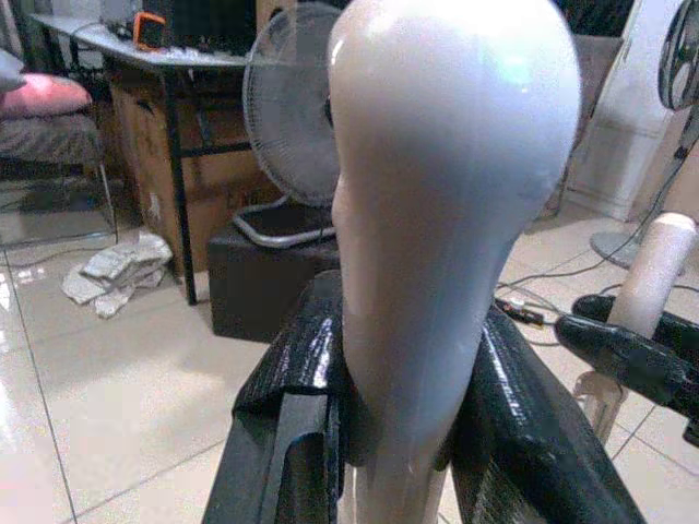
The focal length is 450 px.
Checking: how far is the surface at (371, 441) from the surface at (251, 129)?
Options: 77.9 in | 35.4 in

35.4 in

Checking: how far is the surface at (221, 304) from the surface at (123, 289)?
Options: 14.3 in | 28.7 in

14.3 in

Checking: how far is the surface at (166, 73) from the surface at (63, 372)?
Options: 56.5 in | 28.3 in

28.3 in

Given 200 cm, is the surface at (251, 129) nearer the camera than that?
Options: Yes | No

Yes

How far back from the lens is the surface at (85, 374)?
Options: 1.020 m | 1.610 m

1.020 m

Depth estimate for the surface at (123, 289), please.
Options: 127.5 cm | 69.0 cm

127.5 cm

